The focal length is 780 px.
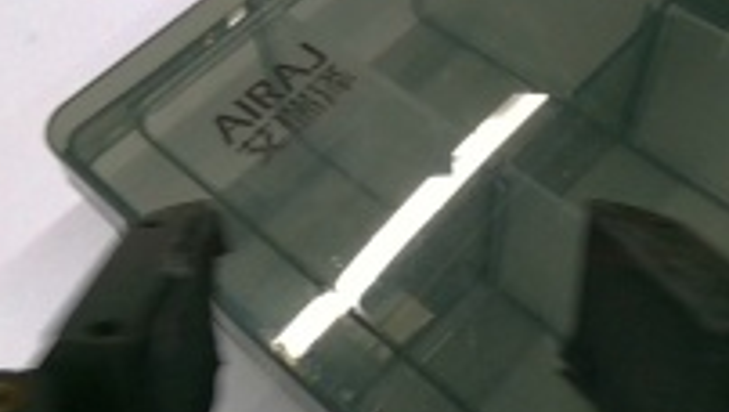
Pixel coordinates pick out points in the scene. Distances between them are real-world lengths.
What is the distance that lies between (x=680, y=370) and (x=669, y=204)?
10.4 centimetres

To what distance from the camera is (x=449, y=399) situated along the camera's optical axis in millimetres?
155

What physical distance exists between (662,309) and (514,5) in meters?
0.113

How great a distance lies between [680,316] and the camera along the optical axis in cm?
7.9

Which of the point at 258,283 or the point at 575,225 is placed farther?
the point at 258,283

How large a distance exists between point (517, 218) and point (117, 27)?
0.456ft

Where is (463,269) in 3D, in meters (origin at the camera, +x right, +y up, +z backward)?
(0.021, -0.014, -0.168)

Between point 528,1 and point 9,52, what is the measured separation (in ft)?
0.475

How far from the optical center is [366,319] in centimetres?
16.5

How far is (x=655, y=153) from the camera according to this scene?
179mm

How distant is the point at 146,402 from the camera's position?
0.073 m

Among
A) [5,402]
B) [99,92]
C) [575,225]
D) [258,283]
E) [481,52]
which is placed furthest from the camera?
[481,52]

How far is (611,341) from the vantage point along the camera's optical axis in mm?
95

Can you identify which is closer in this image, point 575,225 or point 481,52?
point 575,225

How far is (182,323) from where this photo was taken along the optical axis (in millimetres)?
86

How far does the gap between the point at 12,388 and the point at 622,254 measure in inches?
2.64

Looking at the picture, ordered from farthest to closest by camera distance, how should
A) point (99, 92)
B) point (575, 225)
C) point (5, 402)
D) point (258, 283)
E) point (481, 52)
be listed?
point (481, 52), point (258, 283), point (99, 92), point (575, 225), point (5, 402)

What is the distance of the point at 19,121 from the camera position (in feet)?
0.684

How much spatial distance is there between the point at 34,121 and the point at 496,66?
122 millimetres

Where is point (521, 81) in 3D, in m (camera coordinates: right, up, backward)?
(0.039, 0.031, -0.198)

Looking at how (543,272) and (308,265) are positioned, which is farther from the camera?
(308,265)

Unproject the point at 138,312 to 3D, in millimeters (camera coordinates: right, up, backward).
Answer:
(-23, -11, -78)

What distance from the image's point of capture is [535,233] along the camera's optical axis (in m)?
0.140
